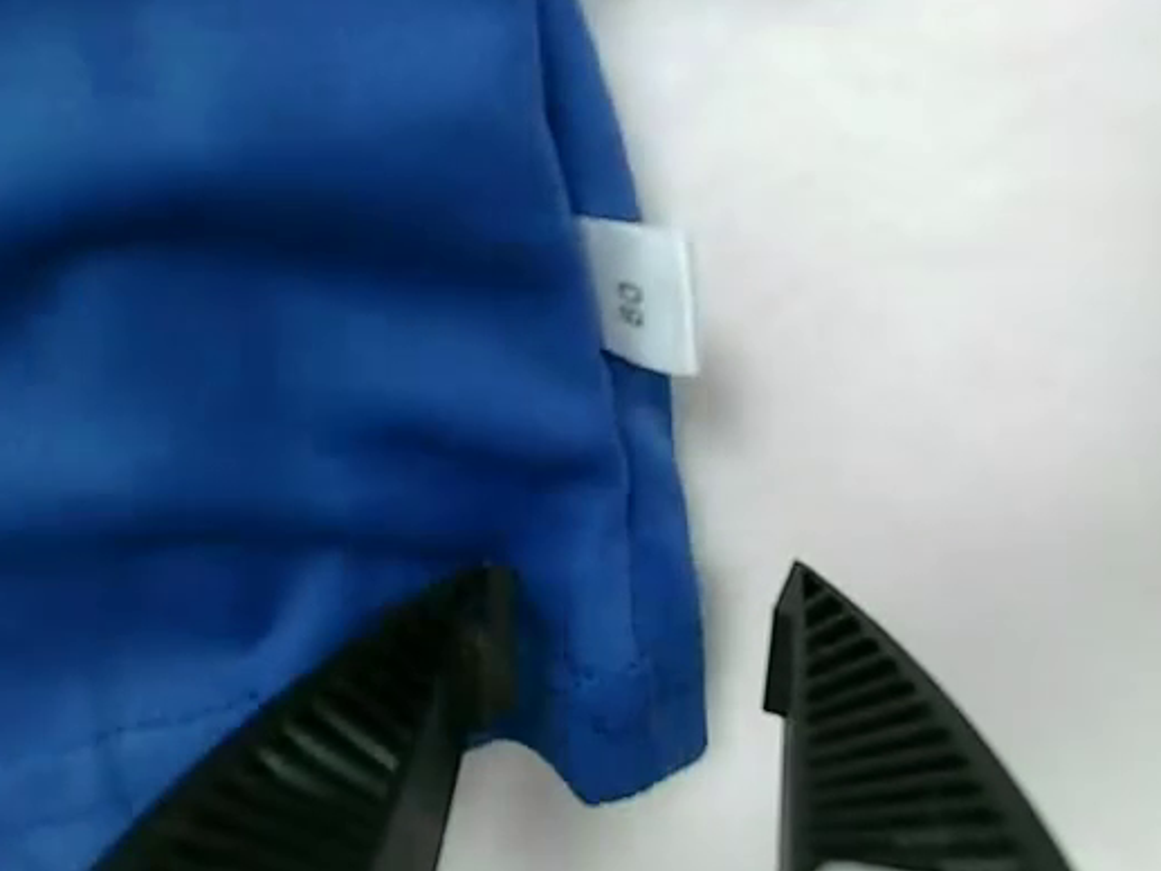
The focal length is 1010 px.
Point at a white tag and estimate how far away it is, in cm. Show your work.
Position in the image: (643, 304)
Edges: (632, 222), (647, 370)
Size in the image = √((647 − 632)² + (370 − 222)²) = 149 px
Actual size ≈ 1.8 cm
Depth = focal length × actual size ÷ size in the image = 1010 × 1.8 ÷ 149 = 12.2 cm
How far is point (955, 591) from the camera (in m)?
0.14
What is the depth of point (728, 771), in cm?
15.1
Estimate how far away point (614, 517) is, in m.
0.13
